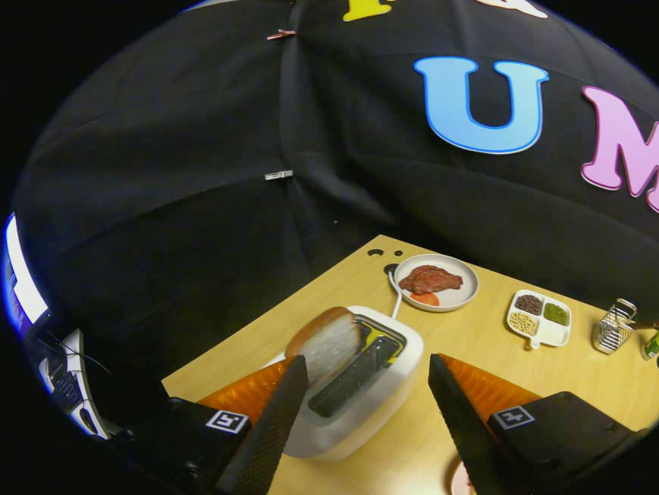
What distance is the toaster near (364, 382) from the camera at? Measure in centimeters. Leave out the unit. 18.8
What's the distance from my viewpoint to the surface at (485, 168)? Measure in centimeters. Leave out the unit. 48.0
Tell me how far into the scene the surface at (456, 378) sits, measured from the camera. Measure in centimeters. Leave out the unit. 9.6
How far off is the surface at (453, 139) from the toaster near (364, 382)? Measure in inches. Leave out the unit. 23.8
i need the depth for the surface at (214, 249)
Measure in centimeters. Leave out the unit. 71.7
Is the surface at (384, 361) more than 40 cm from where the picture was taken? no
